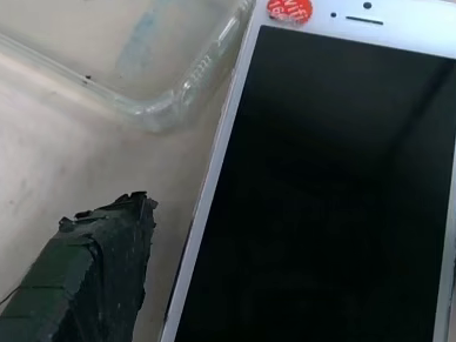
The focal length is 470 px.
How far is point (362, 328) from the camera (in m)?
0.089
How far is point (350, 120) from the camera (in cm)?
10.4
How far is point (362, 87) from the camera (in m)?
0.107
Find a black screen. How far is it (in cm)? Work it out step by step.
Location: (324, 228)
Edge pixels: (211, 206), (439, 263)
Apparent size = sqrt((439 - 211)^2 + (263 - 206)^2) = 235 px
Physical size: about 4.8 cm
Distance from the camera = focal length * physical size / apparent size = 470 * 4.8 / 235 = 9.6 cm
